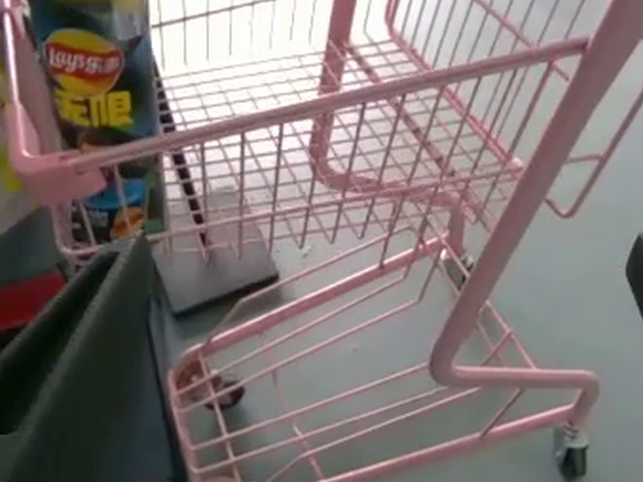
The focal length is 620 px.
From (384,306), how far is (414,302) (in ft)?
0.197

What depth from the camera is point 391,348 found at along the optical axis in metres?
1.153

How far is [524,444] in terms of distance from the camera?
1.026 metres

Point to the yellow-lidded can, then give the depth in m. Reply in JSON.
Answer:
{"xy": [91, 88], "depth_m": 0.380}

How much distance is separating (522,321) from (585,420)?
0.895 feet

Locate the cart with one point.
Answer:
(496, 124)

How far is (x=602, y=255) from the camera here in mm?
1305

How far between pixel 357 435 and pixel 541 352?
1.291ft

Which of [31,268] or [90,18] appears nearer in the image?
[90,18]

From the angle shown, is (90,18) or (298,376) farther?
(298,376)

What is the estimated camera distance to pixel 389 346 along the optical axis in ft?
3.793

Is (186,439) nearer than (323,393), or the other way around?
(186,439)

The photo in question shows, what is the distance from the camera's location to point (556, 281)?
1.259 m

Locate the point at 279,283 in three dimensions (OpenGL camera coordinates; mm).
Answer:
(-83, -88, -1244)

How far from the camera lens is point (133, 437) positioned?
35.69 inches

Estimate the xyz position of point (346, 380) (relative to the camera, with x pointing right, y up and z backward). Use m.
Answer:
(0.044, -0.254, -1.114)

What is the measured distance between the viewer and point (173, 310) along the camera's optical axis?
1.199 metres

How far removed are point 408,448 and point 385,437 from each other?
4.2cm

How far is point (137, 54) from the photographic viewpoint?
0.379m
